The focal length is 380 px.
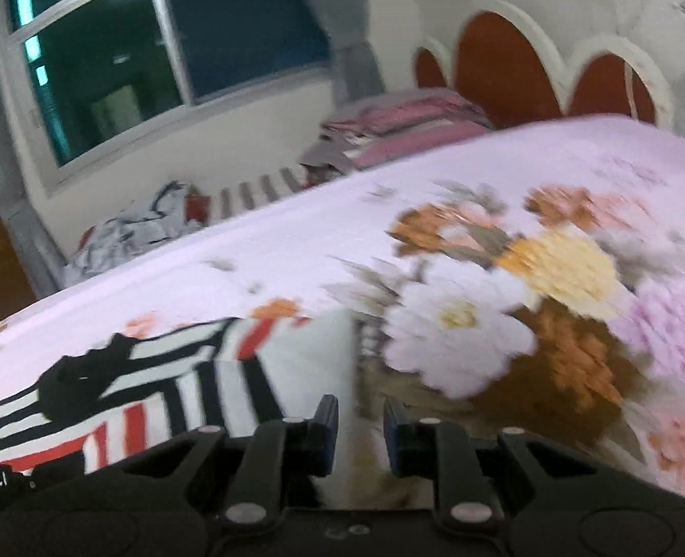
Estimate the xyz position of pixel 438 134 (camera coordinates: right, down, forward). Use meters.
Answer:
(0.265, -0.411, 0.999)

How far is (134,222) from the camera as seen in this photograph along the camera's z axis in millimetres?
1344

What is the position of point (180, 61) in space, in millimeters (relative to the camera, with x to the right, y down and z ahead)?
(-818, -1109, 1576)

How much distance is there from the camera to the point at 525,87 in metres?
1.064

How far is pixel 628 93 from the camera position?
2.193 feet

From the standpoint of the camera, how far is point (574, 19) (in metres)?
0.785

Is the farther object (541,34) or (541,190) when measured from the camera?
(541,34)

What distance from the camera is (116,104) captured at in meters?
1.568

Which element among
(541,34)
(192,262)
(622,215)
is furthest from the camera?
(541,34)

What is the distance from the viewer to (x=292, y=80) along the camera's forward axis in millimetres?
1751

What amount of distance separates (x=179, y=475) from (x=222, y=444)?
0.019 metres

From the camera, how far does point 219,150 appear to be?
1.782m

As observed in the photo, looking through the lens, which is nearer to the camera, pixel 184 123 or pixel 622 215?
pixel 622 215

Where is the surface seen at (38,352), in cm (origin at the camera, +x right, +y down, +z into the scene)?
(-43.9, 9.2, 41.0)

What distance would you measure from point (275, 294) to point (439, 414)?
0.707 feet

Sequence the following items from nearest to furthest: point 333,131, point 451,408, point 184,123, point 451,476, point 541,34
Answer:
point 451,476 → point 451,408 → point 541,34 → point 333,131 → point 184,123

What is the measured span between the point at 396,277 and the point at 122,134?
189.7cm

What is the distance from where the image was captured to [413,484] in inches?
7.43

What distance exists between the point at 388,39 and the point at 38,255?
2.138 m

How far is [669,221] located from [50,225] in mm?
2384

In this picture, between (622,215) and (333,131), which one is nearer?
(622,215)

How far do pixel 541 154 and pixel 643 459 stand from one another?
1.602ft

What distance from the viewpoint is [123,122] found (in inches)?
63.85
